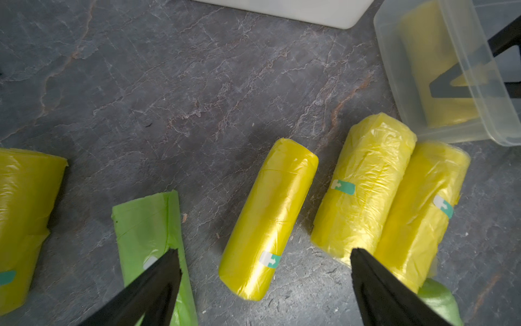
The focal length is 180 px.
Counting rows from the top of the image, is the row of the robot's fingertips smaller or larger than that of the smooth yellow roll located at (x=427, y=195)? The row number is larger for the robot's fingertips.
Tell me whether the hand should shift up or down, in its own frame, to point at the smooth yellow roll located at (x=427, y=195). Move the gripper down.
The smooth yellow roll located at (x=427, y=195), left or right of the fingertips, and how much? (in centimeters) Looks like 15.8 cm right.
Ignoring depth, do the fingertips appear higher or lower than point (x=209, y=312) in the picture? The fingertips are higher in the picture.
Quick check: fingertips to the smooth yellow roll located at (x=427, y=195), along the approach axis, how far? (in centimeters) About 7.9 cm, forward only.
